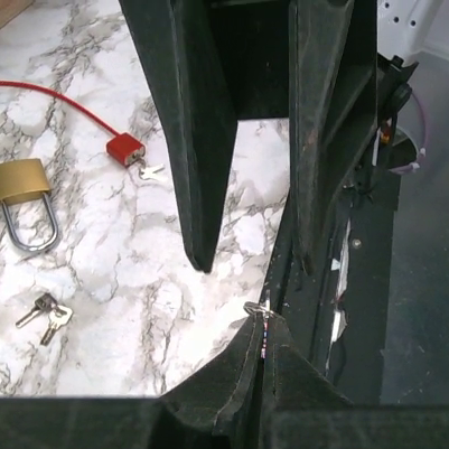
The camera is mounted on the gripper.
To drag the brass padlock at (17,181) toward the middle of the image, which side of it do you hold, left or right?
right
After mirroring the image left-to-right, which would appear higher, the brass padlock or the key at (44,302)?
the brass padlock
Taking the gripper as zero, is the brass padlock's sideways error toward the camera's right or left?
left
If the gripper slid straight sideways into the key at (44,302), which side of the key at (44,302), as the camera sees it, would not take the hit, right or left?
left
